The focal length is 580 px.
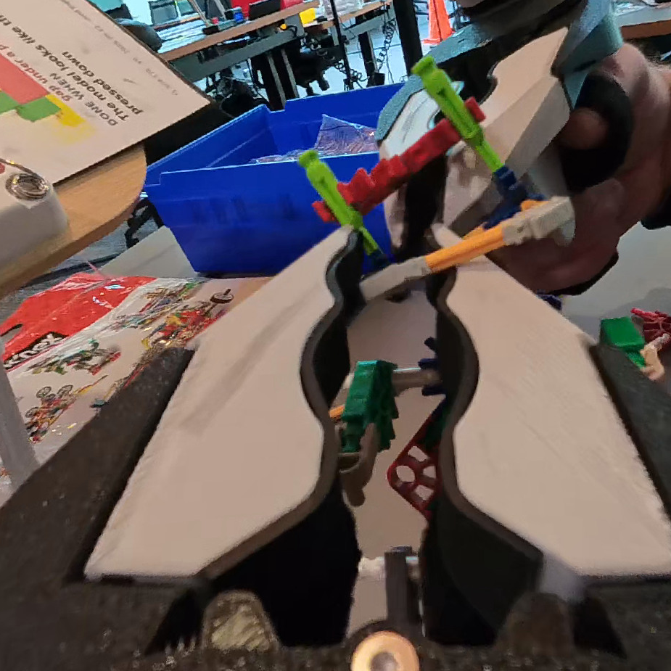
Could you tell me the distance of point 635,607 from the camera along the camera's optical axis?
0.193ft

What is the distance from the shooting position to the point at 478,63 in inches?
8.54

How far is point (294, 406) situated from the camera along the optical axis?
0.280 ft

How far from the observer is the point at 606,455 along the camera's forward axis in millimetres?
74

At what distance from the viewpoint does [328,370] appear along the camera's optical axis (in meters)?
0.102

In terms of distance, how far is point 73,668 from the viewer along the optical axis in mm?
60

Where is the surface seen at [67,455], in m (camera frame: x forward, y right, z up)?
(0.082, -0.034, -0.015)

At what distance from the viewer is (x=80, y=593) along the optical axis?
6.7cm

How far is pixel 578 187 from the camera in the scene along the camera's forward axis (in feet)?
0.654

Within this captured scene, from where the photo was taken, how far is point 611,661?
0.170 ft

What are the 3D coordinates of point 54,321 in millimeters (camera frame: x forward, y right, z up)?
(544, -241, 16)

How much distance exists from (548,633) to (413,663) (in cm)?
1.4

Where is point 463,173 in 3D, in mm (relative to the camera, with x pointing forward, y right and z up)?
(152, 35, 44)
